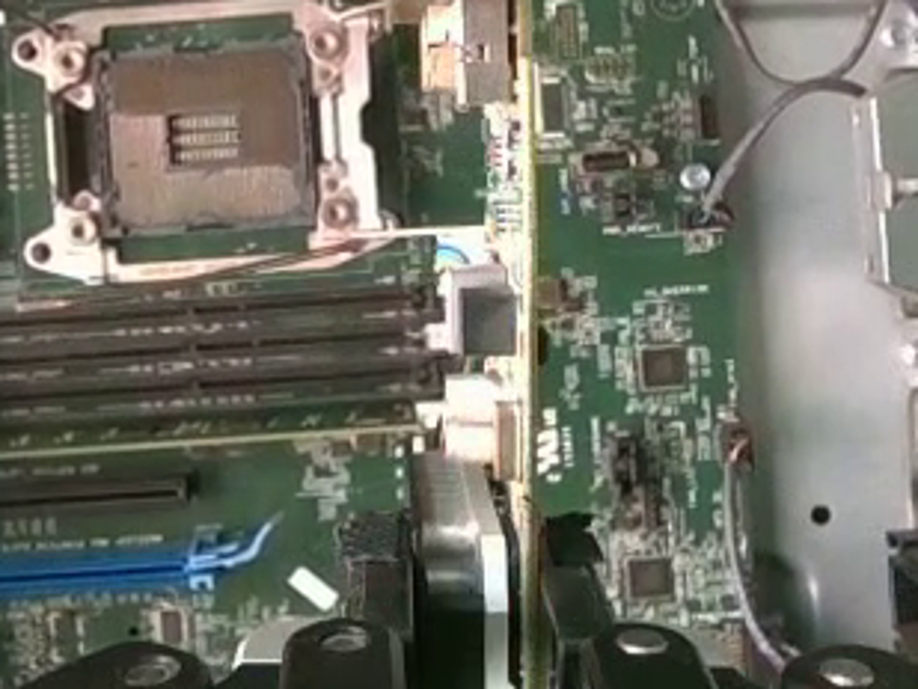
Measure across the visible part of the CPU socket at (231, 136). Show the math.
Real size ≈ 8.5 cm
Edge pixels: (48, 147), (359, 129)
Size in pixels = √((359 − 48)² + (147 − 129)²) = 312 px
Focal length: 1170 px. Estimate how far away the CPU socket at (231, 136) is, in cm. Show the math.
Depth = focal length × real size / size in pixels = 1170 × 8.5 / 312 = 31.9 cm
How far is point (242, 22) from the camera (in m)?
0.324
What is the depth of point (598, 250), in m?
0.325
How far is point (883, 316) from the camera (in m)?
0.340
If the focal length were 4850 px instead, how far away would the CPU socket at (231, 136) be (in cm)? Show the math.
Depth = focal length × real size / size in pixels = 4850 × 8.5 / 312 = 132.1 cm
